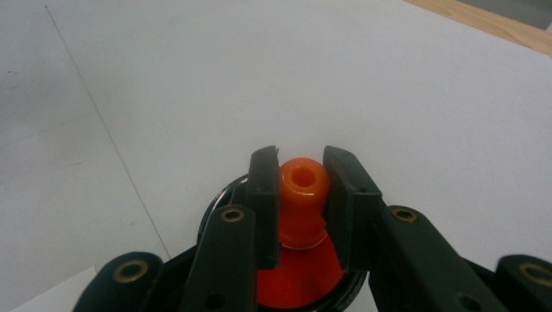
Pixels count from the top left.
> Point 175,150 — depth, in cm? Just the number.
15.8
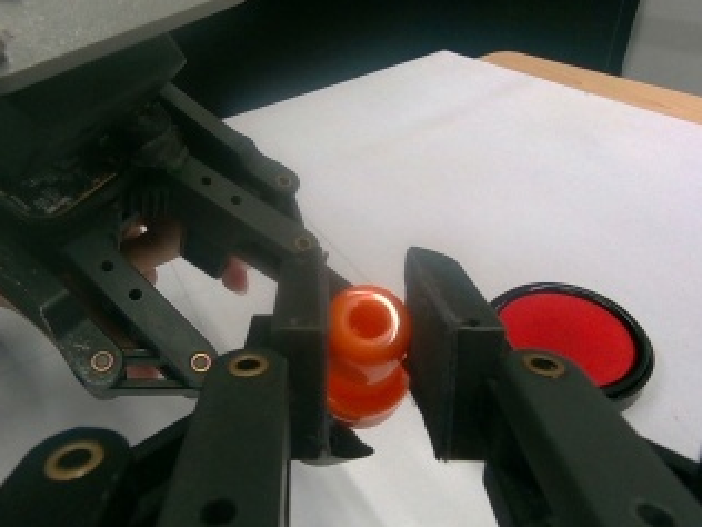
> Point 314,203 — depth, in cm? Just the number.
34.3
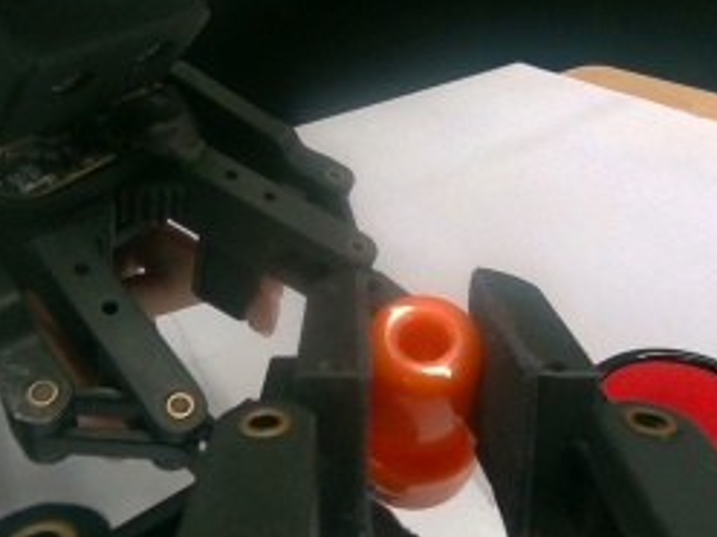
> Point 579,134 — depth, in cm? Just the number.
44.5
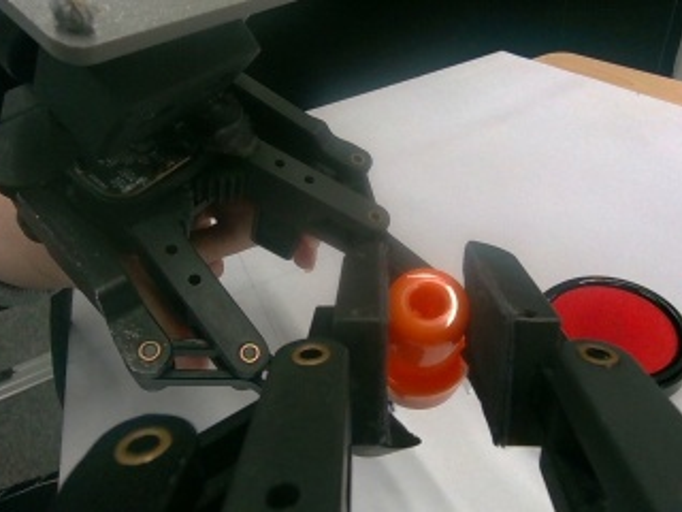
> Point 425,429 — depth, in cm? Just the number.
19.3
